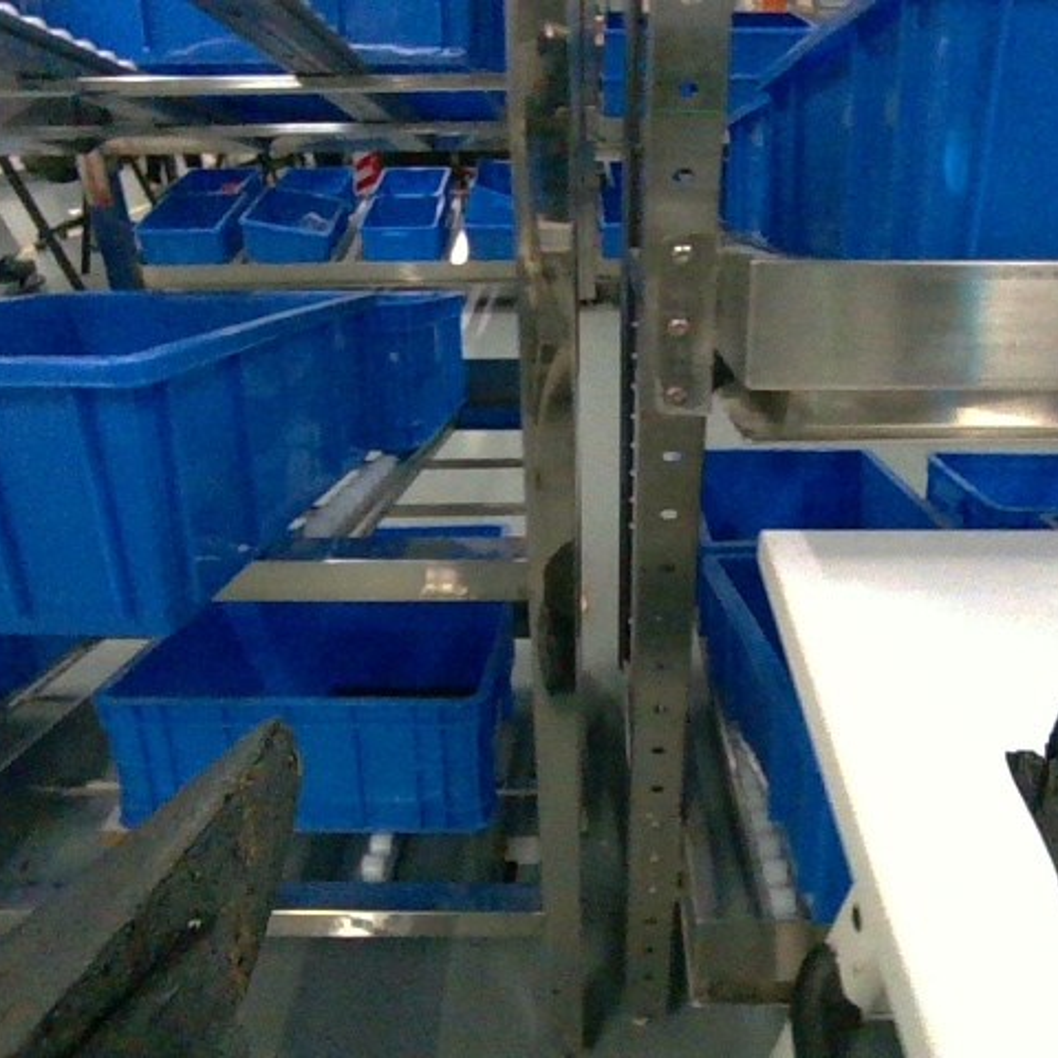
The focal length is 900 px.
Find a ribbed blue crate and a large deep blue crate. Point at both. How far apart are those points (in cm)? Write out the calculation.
Ribbed blue crate: pixel (371, 770), depth ≈ 96.0 cm
Large deep blue crate: pixel (748, 673), depth ≈ 92.3 cm
Gap in the image plane ≈ 41.4 cm
Depth gap = 96.0 - 92.3 = 3.7 cm
Total distance = √(gap in the image plane² + depth gap²) = √(41.4² + 3.7²) = 41.6 cm
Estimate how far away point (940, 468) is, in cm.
146.7
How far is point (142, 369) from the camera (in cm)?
48.3
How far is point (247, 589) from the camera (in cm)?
67.7
